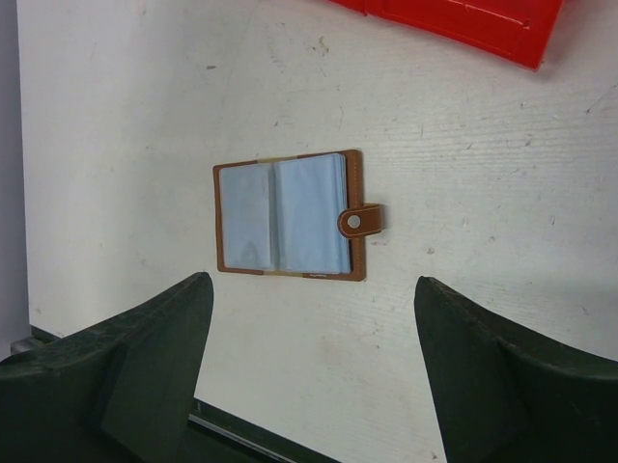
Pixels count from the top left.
### Please tell me the depth of the spot at pixel 80,128 as seen from the camera.
543 millimeters

### how far away is the spot at pixel 489,253 from the camera in this shot
282 millimeters

### Compute the depth of the spot at pixel 141,183 in camera coordinates.
483 millimeters

### Check: the spot at pixel 175,356 nearer than 260 millimeters to camera?
Yep

### Check: the spot at pixel 500,195 nearer than 510 millimeters to camera?
Yep

### Where along the depth axis is the spot at pixel 178,319, counting from the camera?
113 millimeters

### Check whether the distance from the camera to the spot at pixel 387,63 exceeds 200 millimeters.
Yep

